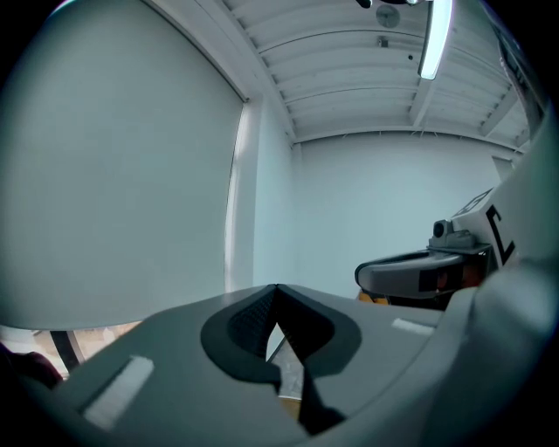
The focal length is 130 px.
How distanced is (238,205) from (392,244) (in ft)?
5.853

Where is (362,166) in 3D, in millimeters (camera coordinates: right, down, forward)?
(1129, -752, 1543)

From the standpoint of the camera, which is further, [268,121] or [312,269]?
[312,269]

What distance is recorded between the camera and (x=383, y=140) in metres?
1.464

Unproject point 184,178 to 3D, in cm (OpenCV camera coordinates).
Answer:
(-48.4, -22.0, 57.1)

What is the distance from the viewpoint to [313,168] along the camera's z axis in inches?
69.74

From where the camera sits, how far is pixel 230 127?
0.902 meters

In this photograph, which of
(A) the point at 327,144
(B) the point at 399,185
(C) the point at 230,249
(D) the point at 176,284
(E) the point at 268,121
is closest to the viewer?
(D) the point at 176,284

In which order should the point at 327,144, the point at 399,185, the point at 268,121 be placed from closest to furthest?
1. the point at 268,121
2. the point at 399,185
3. the point at 327,144

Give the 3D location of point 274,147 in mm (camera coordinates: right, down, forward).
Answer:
(-49, -737, 1202)

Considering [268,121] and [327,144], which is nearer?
[268,121]

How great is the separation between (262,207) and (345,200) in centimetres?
119.0

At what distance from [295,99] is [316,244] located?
6.147ft

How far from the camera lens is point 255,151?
903mm

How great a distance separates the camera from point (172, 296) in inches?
17.78

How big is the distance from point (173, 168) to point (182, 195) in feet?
0.466

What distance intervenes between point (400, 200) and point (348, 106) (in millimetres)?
1407

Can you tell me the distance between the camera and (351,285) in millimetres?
1430

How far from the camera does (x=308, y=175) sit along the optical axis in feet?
5.838

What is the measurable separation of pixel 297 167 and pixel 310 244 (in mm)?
1117

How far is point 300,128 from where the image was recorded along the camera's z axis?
1.789 meters

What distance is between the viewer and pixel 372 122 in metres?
1.417
